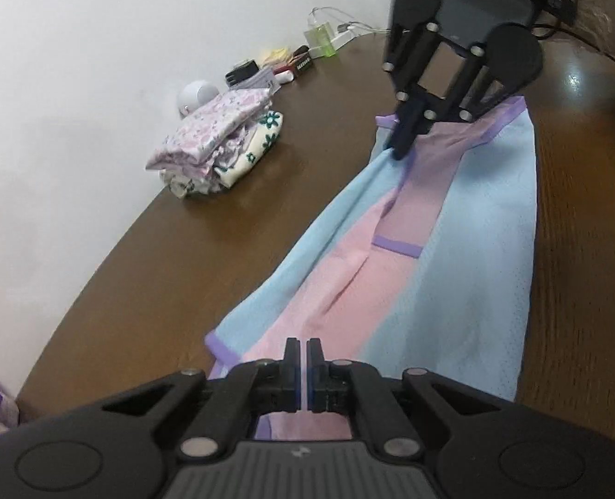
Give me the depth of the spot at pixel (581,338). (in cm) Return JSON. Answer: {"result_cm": 14.0}
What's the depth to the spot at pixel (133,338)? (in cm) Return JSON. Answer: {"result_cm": 31.8}
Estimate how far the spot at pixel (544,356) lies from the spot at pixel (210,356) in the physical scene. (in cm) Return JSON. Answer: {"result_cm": 23.3}
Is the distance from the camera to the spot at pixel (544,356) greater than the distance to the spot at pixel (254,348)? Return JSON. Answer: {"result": false}
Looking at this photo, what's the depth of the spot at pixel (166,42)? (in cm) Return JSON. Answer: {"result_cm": 58.9}
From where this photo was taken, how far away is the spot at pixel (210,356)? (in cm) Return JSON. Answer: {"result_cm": 25.5}
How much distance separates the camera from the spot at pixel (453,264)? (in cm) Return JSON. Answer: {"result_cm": 21.1}
